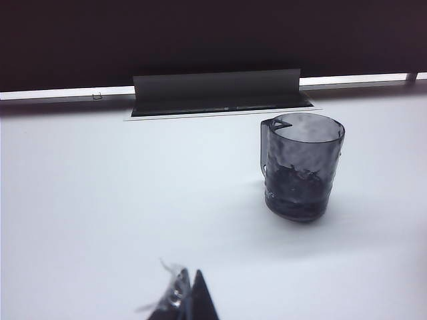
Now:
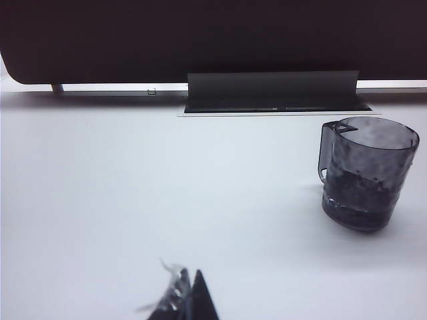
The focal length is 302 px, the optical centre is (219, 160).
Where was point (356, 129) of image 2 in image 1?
[291, 124]
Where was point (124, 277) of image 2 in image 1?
[63, 292]
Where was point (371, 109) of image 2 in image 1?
[312, 105]
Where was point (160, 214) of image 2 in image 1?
[103, 223]
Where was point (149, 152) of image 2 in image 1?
[93, 159]
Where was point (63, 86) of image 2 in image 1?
[0, 95]
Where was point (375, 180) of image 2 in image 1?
[309, 172]
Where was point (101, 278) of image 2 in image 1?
[38, 295]
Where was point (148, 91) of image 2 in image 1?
[93, 96]
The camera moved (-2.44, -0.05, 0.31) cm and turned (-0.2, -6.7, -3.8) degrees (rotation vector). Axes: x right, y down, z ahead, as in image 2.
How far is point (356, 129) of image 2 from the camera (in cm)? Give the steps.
In image 1: (291, 124)
Lens distortion: small
With the camera's turn undone = (291, 124) rotated by (0.2, 6.7, 3.8) degrees = (332, 128)
Shift in x = 332 - 356 = -24 px
Pixels from centre = 332 - 219 = 113 px
Depth = (focal length · move right - pixels from centre · move ahead) / shift = (302 · (-2.44) - 113 · 0.31) / (-24) = (-736.88 - 35.03) / (-24) = -771.91 / (-24) = 32.2 cm
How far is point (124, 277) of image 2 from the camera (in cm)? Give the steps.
In image 1: (63, 292)
Lens distortion: small
With the camera's turn undone = (63, 292) rotated by (0.2, 6.7, 3.8) degrees = (98, 275)
Shift in x = 98 - 124 = -26 px
Pixels from centre = 98 - 219 = -121 px
Depth = (focal length · move right - pixels from centre · move ahead) / shift = (302 · (-2.44) - (-121) · 0.31) / (-26) = (-736.88 - (-37.51)) / (-26) = -699.37 / (-26) = 26.9 cm
